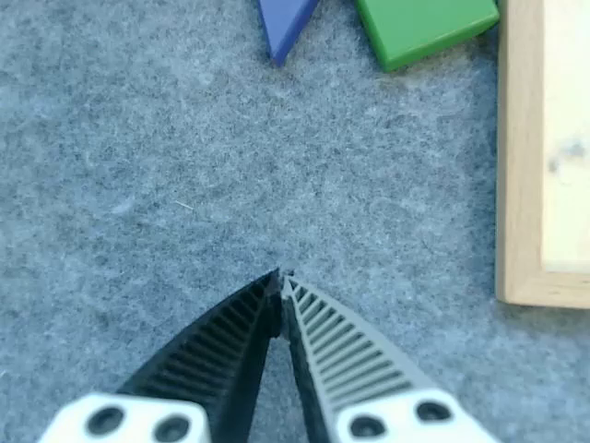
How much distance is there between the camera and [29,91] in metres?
0.148

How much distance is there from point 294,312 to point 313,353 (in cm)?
1.8

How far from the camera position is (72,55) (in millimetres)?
147

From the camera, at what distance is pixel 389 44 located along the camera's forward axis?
12.3cm

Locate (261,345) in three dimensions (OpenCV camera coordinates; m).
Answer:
(-0.009, 0.033, 0.111)

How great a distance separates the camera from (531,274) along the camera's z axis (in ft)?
0.377

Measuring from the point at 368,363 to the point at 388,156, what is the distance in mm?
67

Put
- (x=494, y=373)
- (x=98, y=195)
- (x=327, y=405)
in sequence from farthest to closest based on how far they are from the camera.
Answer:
(x=98, y=195), (x=494, y=373), (x=327, y=405)

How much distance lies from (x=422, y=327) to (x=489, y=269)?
2.6 cm

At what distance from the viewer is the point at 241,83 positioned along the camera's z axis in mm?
138

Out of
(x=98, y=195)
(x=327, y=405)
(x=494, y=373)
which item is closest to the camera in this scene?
(x=327, y=405)

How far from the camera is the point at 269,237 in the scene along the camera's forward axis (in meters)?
0.133

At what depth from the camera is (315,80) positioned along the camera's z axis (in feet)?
0.442

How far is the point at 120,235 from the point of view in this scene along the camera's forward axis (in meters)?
0.140

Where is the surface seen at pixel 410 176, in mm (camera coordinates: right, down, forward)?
(36, -14, 129)

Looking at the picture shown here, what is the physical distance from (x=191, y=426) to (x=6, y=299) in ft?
0.364

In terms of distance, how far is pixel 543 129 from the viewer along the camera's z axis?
0.389ft

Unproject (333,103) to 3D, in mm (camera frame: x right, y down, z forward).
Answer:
(12, -38, 134)

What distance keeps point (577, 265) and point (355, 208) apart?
64 millimetres

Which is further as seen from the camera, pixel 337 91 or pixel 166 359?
pixel 337 91

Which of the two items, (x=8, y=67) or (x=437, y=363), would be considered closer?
(x=437, y=363)

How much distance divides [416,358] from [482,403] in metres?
0.022

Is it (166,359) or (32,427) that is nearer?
(166,359)
